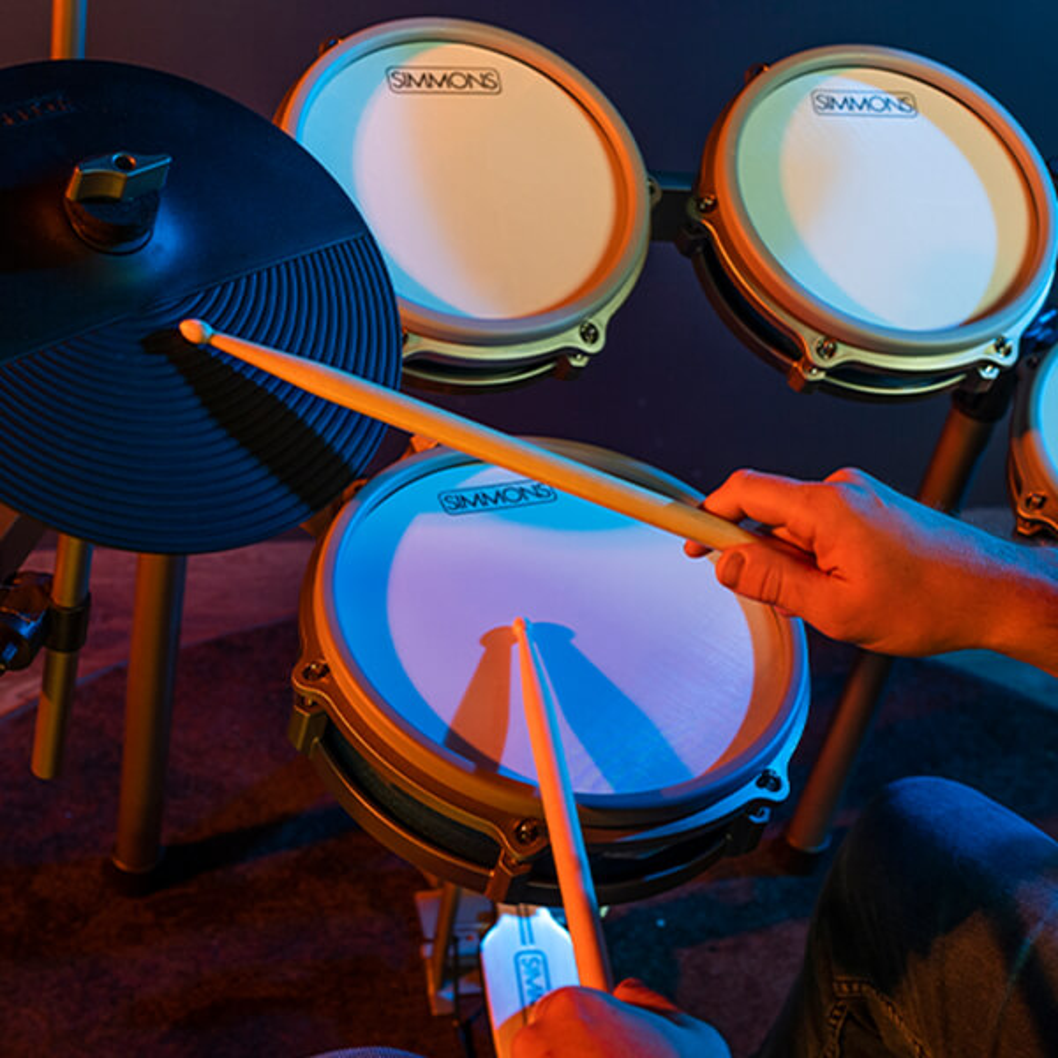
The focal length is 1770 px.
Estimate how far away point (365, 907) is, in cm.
121.2
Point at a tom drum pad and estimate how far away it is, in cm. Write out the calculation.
Position in the image: (605, 663)
Edges: (305, 593), (785, 773)
Size in pixels = √((785 − 305)² + (773 − 593)²) = 513 px
Physical size ≈ 24.1 cm
Distance from the camera = focal length × physical size ÷ size in pixels = 1770 × 24.1 ÷ 513 = 83.2 cm
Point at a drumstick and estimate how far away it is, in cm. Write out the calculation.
Position in the image: (476, 441)
Edges: (180, 325), (746, 542)
Size in pixels = √((746 − 180)² + (542 − 325)²) = 606 px
Physical size ≈ 25.6 cm
Distance from the camera = focal length × physical size ÷ size in pixels = 1770 × 25.6 ÷ 606 = 74.8 cm
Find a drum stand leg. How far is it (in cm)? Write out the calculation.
Position in the image: (877, 667)
Edges: (799, 850), (1011, 371)
Size in pixels = √((1011 − 799)² + (850 − 371)²) = 524 px
Physical size ≈ 35.7 cm
Distance from the camera = focal length × physical size ÷ size in pixels = 1770 × 35.7 ÷ 524 = 120.6 cm
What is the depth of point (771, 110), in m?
1.04
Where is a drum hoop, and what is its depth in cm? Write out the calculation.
Position in the image: (514, 789)
Edges: (309, 612), (778, 753)
Size in pixels = √((778 − 309)² + (753 − 612)²) = 490 px
Physical size ≈ 21.6 cm
Distance from the camera = focal length × physical size ÷ size in pixels = 1770 × 21.6 ÷ 490 = 78.0 cm
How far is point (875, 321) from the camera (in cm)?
96.9
